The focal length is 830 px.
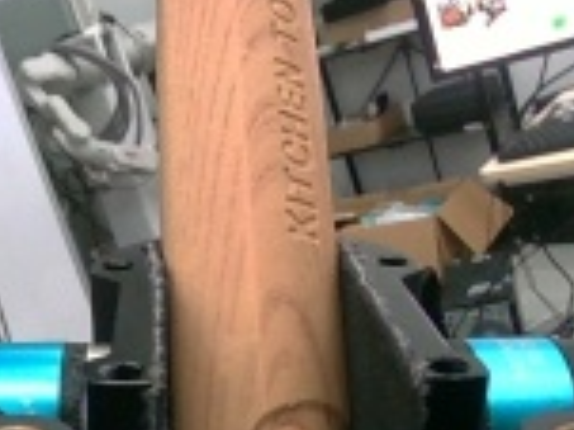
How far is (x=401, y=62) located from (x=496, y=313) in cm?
156.6

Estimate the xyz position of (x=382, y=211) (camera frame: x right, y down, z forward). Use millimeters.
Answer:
(293, -7, 2731)

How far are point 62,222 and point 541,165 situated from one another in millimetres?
1619

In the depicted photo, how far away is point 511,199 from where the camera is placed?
272.0 centimetres

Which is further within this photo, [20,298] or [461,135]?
[461,135]

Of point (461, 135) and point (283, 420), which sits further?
point (461, 135)

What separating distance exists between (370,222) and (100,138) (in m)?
0.98

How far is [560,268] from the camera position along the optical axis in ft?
8.43

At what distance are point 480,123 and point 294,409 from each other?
9.367ft

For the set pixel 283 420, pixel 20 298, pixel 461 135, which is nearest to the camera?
pixel 283 420

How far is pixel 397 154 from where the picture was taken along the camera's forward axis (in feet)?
10.00

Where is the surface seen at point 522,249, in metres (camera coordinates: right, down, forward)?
(0.730, 0.115, 2.748)

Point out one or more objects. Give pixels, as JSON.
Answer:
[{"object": "wooden handle", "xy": [252, 184]}]

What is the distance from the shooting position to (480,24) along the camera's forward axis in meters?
1.63

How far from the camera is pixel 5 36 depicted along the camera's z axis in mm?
2872

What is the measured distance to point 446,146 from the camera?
297.3cm

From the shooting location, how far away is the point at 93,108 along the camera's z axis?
2.88 meters

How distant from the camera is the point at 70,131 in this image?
276.1 cm
